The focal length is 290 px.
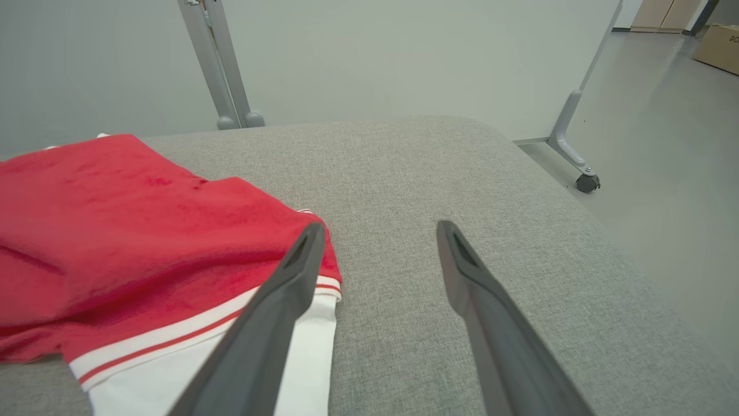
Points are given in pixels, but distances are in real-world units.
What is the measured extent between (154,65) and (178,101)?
78 mm

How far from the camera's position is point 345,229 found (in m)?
0.241

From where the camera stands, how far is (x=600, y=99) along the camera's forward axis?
1570 millimetres

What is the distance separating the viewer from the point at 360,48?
621mm

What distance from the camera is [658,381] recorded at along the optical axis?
17.0cm

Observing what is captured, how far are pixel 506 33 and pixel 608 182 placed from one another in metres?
0.719

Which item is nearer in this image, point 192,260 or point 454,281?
point 454,281

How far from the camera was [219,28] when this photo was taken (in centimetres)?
53.1

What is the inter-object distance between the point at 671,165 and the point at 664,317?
1364 millimetres

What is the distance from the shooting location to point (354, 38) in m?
0.605

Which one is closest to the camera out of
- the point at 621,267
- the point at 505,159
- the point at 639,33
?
the point at 621,267

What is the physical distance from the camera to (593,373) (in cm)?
17.3

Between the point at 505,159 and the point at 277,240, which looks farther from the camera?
the point at 505,159

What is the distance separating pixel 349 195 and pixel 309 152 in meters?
0.090

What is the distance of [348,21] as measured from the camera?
580 millimetres

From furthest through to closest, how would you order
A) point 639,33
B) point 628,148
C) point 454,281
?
point 639,33 > point 628,148 > point 454,281

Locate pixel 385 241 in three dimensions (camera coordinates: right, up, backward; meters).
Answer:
(0.014, -0.028, -0.235)

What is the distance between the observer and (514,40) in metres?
0.697

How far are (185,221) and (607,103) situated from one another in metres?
2.056

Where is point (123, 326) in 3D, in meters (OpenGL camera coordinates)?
(-0.150, -0.073, -0.168)

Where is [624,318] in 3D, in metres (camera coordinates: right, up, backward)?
(0.187, -0.081, -0.201)

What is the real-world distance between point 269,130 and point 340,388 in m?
0.313
